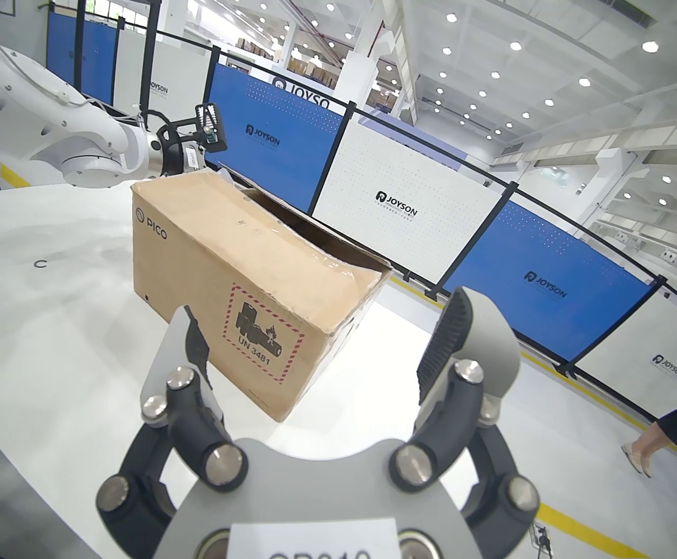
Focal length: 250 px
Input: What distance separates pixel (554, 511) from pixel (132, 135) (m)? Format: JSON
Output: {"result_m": 2.057}
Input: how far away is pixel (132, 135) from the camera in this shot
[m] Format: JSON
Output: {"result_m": 0.364}
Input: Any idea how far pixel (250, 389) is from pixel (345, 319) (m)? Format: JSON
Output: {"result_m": 0.167}
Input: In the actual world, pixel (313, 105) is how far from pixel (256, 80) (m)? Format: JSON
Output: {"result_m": 0.625}
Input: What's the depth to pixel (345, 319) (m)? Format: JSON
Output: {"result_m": 0.258}
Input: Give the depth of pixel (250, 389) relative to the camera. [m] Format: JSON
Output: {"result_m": 0.329}
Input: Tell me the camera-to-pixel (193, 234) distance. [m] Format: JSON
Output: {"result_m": 0.275}
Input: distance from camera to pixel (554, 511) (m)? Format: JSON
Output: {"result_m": 1.132}
